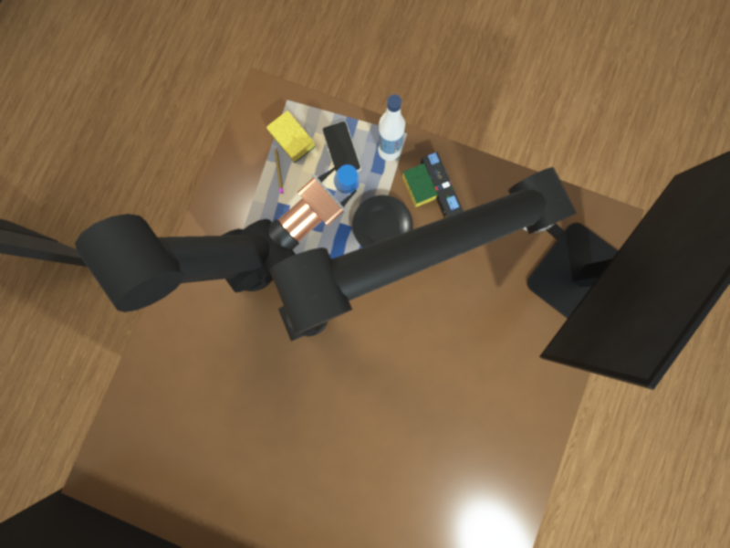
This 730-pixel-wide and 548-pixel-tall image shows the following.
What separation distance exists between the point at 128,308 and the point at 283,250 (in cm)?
34.2

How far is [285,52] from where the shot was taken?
197.2 centimetres

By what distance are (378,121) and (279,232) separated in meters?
0.43

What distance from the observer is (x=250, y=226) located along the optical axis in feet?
2.71

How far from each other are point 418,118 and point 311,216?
1.34 m

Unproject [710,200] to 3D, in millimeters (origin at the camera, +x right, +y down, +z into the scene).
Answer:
(602, -128, 639)

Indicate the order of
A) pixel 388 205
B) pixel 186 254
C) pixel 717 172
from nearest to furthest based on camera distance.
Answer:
pixel 186 254 < pixel 717 172 < pixel 388 205

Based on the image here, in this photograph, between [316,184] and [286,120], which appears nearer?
[316,184]

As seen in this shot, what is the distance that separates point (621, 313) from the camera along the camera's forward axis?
25.02 inches

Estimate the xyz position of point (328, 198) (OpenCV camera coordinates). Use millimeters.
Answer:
(-87, -177, 860)

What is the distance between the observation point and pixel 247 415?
92.8 centimetres

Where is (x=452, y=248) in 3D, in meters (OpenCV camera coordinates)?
(0.108, -0.031, 0.456)

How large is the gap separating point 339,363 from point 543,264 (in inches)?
22.79

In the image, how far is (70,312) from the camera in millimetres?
1854

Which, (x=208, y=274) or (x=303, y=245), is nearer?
(x=208, y=274)

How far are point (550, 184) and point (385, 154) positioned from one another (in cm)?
52.0

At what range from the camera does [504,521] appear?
889 millimetres

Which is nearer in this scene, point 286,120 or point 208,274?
point 208,274

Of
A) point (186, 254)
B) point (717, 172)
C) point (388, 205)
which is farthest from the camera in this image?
point (388, 205)

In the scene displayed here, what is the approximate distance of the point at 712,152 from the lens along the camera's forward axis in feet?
6.12

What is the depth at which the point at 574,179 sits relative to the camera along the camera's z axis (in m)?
1.87

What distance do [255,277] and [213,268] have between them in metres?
0.18

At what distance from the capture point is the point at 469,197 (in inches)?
38.28
